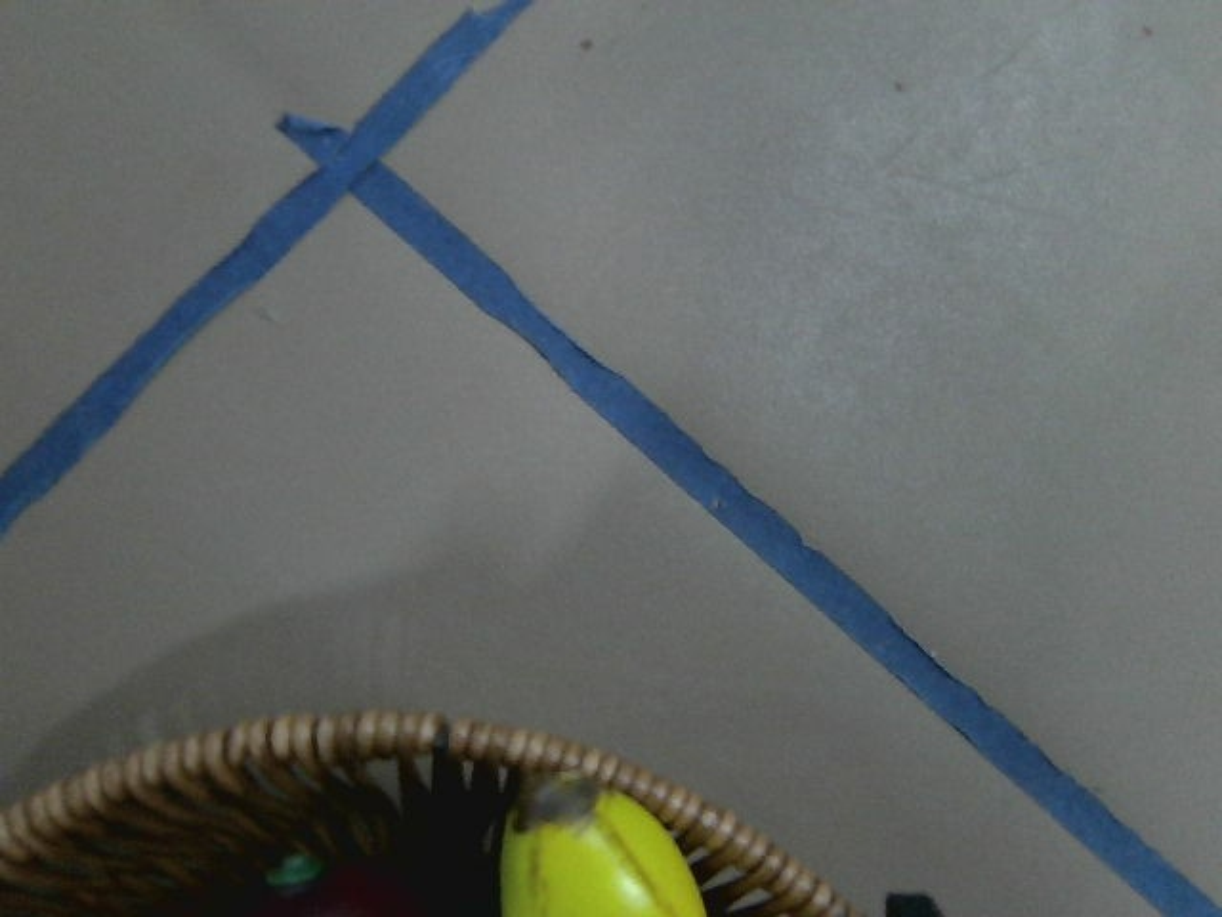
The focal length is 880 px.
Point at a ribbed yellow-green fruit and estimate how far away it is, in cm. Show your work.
Pixel: (583, 854)
Endpoints: (503, 845), (676, 845)
Size in pixels = 676 - 503 = 173 px
Physical size ~ 2.7 cm
Depth = focal length * physical size / size in pixels = 880 * 2.7 / 173 = 13.7 cm
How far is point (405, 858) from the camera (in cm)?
16.2
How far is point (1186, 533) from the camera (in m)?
0.21
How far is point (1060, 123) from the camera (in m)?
0.21
